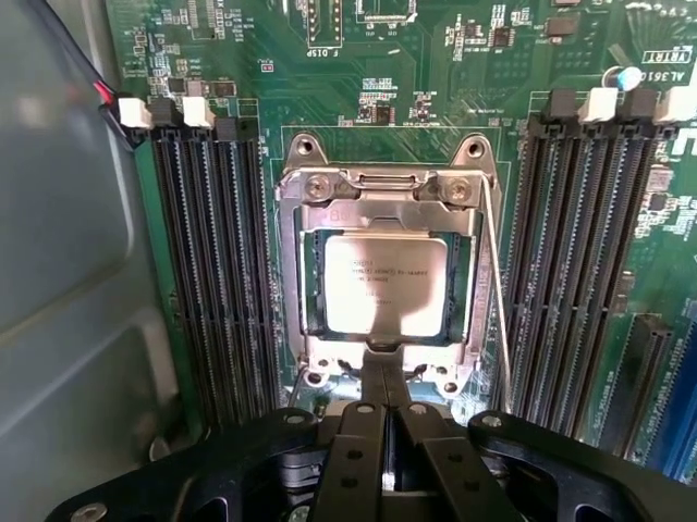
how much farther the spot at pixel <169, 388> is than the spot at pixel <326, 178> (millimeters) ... 49
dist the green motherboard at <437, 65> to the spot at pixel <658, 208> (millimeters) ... 87
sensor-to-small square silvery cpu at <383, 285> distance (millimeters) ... 154
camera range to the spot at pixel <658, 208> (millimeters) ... 140
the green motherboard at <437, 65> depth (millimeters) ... 132
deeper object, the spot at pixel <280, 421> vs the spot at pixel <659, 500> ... spot at pixel <280, 421>
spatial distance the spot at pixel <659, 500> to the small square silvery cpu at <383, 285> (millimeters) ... 97
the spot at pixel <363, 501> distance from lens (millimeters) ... 72
